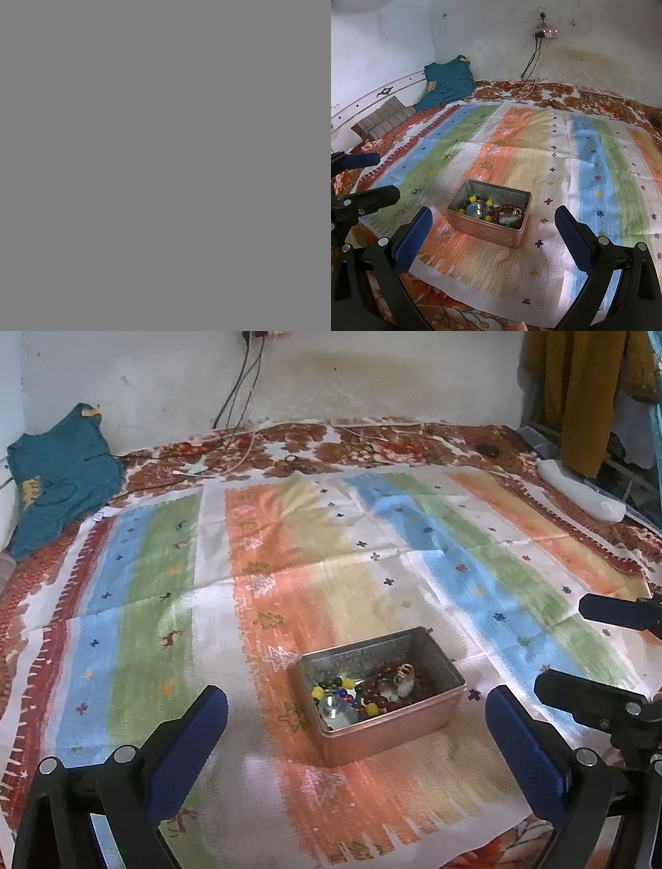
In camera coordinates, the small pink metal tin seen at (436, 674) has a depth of 314 mm.
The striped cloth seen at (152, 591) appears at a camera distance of 457 mm.
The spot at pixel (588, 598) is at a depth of 166 mm.
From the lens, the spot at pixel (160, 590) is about 457 mm away.
